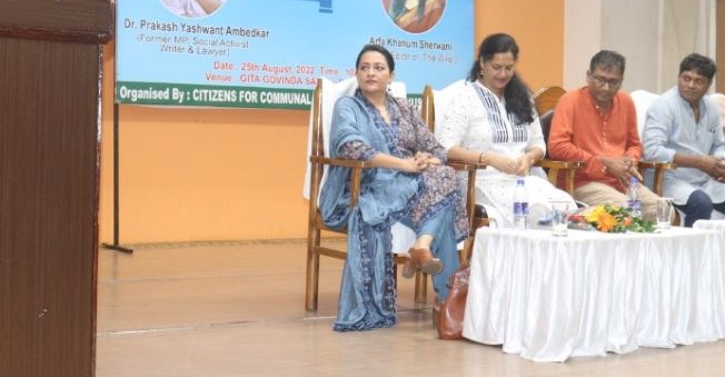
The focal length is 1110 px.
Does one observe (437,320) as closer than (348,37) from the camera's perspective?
Yes

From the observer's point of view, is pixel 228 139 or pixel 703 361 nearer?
pixel 703 361

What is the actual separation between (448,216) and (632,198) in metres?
0.69

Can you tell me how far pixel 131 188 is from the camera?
6.86 meters

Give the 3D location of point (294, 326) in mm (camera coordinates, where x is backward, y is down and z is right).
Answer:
(-4225, 524, -260)

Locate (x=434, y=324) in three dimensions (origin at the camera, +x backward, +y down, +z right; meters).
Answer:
(-4.32, 0.53, 0.28)

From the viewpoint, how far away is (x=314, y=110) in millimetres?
4664

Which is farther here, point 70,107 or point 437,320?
point 437,320

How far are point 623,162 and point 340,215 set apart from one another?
49.9 inches

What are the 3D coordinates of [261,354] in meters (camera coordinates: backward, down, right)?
(-3.64, 0.54, -0.33)

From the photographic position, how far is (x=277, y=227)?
7530mm

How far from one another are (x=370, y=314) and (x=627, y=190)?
1.37m

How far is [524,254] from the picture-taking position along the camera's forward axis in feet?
12.3

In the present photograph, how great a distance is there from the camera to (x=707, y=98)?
547cm

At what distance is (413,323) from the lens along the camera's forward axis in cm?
441

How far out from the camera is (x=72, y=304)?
2669 mm

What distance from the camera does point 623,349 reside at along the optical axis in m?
3.86

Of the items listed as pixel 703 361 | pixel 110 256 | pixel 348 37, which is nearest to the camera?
pixel 703 361

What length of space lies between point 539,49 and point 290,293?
4270 mm

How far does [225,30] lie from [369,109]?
2.68 meters

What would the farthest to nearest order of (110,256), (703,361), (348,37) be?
(348,37), (110,256), (703,361)

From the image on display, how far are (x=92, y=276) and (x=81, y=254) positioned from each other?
0.20ft

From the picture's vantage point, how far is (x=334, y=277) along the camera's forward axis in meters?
5.79
